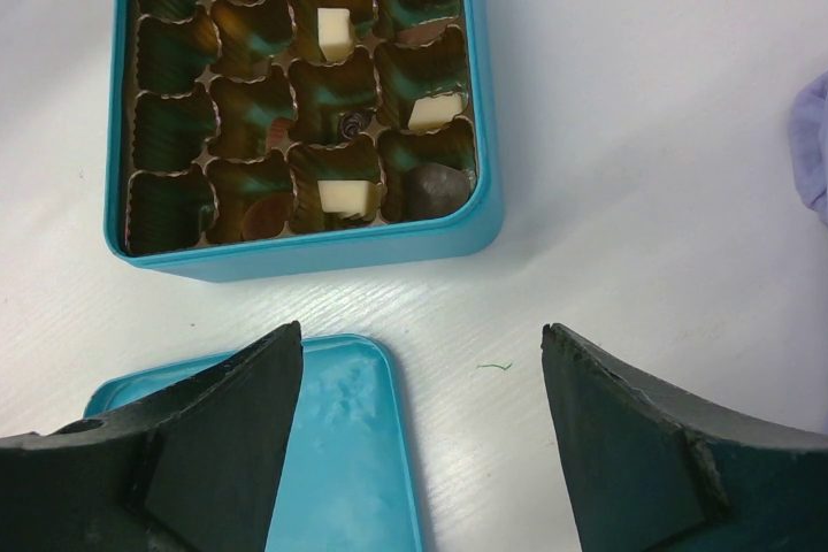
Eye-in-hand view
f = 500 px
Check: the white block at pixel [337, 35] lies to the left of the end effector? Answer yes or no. Yes
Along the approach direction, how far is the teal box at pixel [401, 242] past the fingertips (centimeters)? 6.3 centimeters
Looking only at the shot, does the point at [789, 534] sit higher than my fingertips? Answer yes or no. No
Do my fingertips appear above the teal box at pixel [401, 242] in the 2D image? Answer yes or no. No
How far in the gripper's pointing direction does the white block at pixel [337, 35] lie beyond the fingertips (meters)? 0.165 meters
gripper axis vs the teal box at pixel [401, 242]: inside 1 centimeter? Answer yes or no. No
